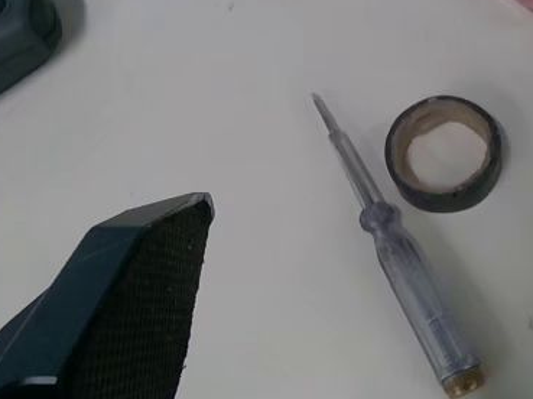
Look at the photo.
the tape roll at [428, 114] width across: 42 millimeters
